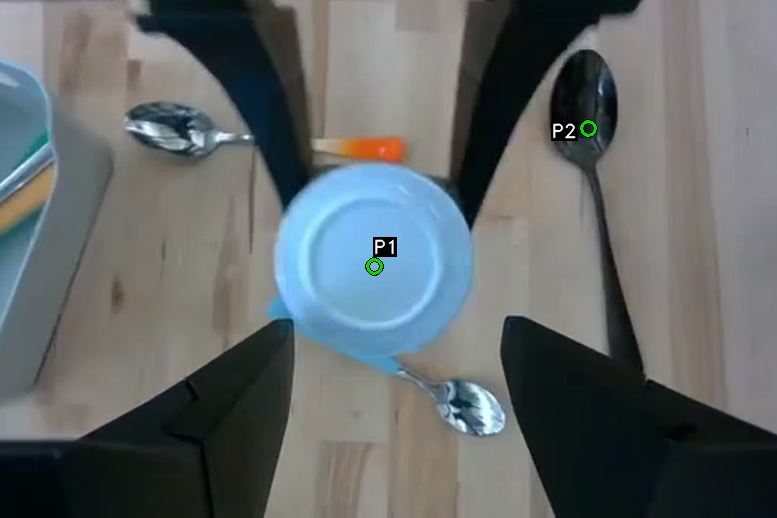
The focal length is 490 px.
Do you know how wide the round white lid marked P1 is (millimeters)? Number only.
45
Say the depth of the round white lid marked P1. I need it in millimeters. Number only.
109
